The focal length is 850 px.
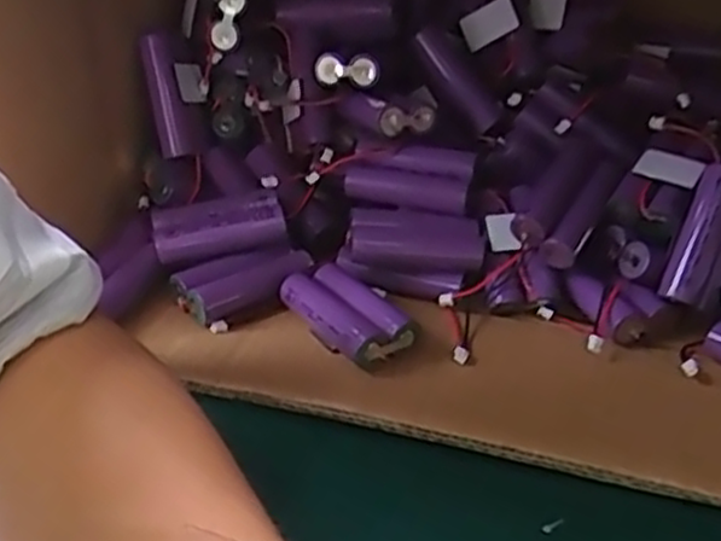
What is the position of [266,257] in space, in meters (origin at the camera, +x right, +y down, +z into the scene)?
(-0.048, -0.006, 0.435)

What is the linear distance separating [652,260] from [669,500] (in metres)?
0.12

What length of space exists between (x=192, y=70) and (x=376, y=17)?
0.346 ft

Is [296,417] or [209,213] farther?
[209,213]

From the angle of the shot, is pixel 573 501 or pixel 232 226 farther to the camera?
pixel 232 226

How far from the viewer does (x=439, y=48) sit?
46.8 centimetres

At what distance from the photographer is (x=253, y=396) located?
0.37m

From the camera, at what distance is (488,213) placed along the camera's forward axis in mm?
437

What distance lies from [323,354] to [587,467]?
0.420 feet

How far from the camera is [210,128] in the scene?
0.48 m

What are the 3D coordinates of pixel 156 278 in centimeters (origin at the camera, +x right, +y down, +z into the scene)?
(-10.9, 0.4, 45.0)

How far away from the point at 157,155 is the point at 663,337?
0.912 ft

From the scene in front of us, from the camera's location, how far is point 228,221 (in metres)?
0.43

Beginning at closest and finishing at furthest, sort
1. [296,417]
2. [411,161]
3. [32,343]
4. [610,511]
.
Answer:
[32,343], [610,511], [296,417], [411,161]

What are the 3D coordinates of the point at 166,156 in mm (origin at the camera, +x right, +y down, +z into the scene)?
(-106, -62, 465)

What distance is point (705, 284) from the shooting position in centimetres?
40.9

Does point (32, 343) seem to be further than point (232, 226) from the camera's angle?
No

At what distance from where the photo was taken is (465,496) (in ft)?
1.09

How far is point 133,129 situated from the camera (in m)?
0.46

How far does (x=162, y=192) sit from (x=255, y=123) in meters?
0.07

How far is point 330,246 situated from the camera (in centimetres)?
46.4

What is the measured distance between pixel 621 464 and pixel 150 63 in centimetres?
30.9

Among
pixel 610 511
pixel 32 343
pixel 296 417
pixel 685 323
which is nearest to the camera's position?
pixel 32 343
